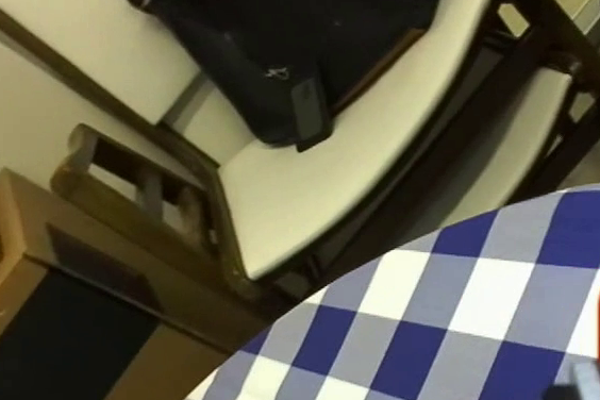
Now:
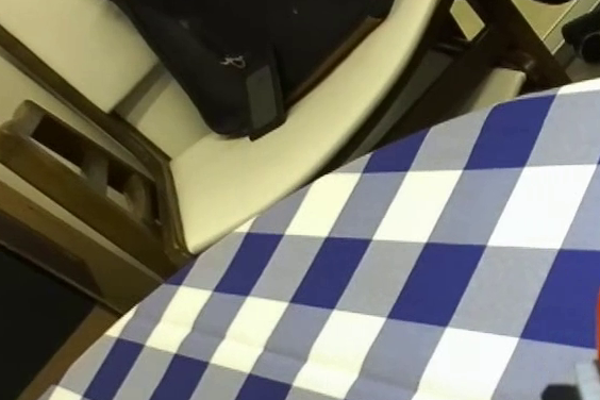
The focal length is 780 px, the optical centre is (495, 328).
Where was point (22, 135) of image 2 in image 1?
[82, 170]
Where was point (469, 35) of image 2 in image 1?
[515, 32]
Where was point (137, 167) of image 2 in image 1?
[188, 179]
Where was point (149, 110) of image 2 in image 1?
[194, 117]
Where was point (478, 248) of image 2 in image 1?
[557, 356]
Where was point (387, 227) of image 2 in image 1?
[461, 317]
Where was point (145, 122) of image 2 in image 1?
[191, 129]
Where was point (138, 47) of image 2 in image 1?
[181, 58]
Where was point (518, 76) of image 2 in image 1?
[564, 79]
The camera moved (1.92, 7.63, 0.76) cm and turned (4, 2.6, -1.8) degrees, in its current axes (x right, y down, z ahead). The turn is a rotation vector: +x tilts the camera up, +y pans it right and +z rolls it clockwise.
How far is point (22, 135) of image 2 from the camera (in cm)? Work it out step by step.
In image 1: (82, 170)
Lens distortion: small
With the camera's turn undone = (82, 170) rotated by (-4, -2.6, 1.8) degrees = (45, 209)
Shift in y = 209 - 135 = 74 px
Pixels from centre = 209 - 328 = -119 px
Depth = (focal length × move down - pixels from centre × move ahead) / shift = (780 × 7.63 - (-119) × 0.76) / 74 = (5951.4 - (-90.44)) / 74 = 6041.84 / 74 = 81.6 cm
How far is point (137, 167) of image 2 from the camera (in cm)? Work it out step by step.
In image 1: (188, 179)
Lens distortion: small
With the camera's turn undone = (188, 179) rotated by (-4, -2.6, 1.8) degrees = (154, 222)
Shift in y = 222 - 167 = 55 px
Pixels from centre = 222 - 328 = -106 px
Depth = (focal length × move down - pixels from centre × move ahead) / shift = (780 × 7.63 - (-106) × 0.76) / 55 = (5951.4 - (-80.56)) / 55 = 6031.96 / 55 = 109.7 cm
